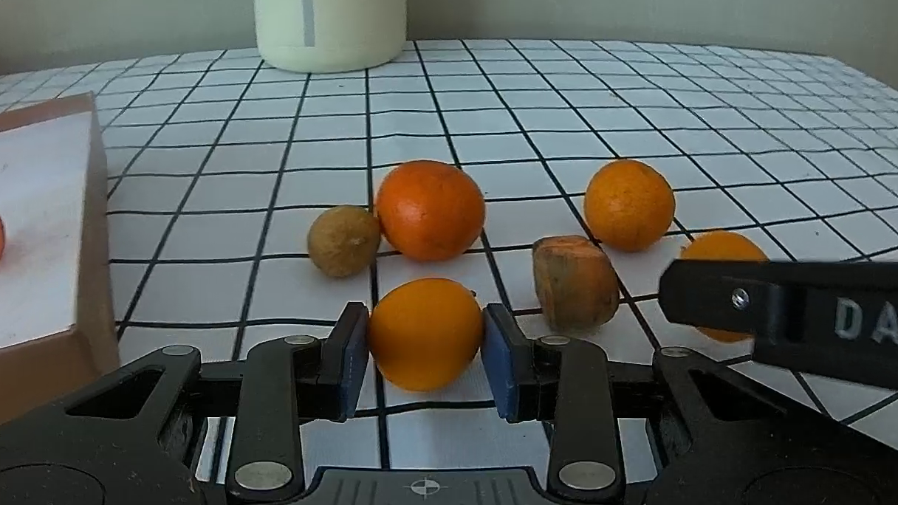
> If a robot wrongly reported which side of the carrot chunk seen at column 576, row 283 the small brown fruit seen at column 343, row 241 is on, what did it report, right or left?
right
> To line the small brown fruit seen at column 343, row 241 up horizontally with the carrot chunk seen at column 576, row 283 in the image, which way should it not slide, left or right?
left
